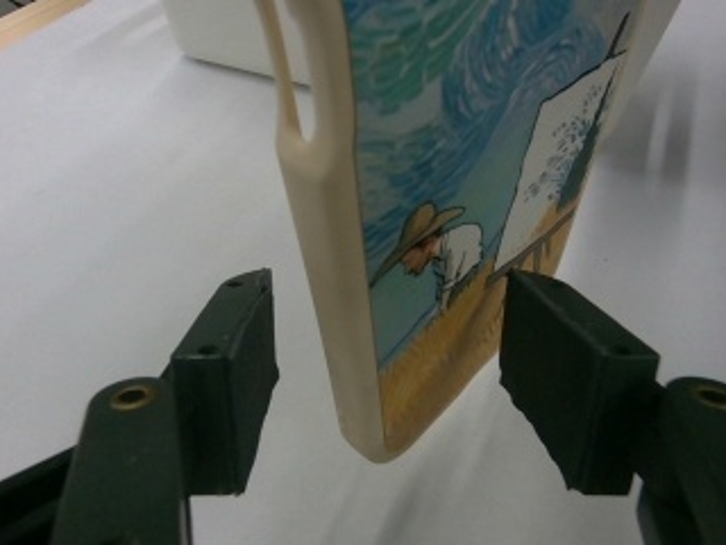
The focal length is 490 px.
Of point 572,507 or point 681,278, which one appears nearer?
point 572,507

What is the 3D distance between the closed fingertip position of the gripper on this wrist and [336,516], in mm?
76

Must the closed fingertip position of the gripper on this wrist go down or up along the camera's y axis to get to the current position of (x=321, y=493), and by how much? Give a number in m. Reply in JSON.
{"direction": "down", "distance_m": 0.061}

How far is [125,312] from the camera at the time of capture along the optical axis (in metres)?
0.196

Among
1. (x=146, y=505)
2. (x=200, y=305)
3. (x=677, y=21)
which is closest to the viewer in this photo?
(x=146, y=505)

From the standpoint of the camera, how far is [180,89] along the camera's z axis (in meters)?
0.302

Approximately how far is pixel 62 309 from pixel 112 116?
0.140m

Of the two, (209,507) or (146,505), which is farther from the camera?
(209,507)

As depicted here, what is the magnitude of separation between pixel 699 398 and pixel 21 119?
1.133 feet

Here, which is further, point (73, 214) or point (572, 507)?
point (73, 214)

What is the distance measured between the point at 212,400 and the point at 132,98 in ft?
0.936

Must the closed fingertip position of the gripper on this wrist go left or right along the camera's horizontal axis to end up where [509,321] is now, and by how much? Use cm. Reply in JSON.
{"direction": "right", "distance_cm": 2.3}

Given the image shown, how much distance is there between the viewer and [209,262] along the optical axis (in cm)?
21.3

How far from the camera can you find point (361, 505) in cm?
15.0

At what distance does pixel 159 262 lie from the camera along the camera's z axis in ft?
0.698

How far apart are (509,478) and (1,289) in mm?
212

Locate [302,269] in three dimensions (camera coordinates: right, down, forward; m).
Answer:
(-0.026, -0.001, 0.210)

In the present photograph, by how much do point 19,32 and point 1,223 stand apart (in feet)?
0.776

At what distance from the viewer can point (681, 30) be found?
13.45 inches

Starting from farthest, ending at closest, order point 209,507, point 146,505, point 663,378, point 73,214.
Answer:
point 73,214 > point 663,378 > point 209,507 > point 146,505

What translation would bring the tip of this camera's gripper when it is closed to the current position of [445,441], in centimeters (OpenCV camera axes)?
(2.1, 4.8, 4.9)

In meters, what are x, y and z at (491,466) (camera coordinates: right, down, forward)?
(0.041, 0.062, 0.157)

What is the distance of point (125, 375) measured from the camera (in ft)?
0.582

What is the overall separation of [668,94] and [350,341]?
0.295m

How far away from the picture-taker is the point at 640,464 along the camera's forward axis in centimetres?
7.1

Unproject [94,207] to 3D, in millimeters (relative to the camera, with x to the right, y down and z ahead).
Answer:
(-130, -31, 234)

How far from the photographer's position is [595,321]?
0.259 ft
